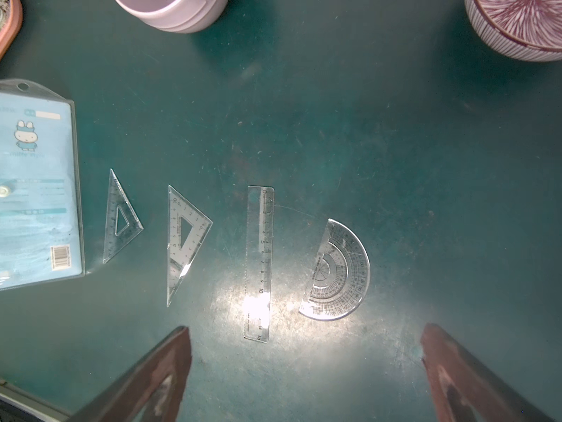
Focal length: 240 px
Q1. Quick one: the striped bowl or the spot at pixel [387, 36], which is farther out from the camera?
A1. The spot at pixel [387, 36]

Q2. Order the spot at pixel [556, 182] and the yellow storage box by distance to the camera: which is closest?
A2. The camera can't see the yellow storage box from here.

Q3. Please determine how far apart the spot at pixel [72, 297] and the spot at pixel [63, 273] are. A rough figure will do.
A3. ~5 centimetres

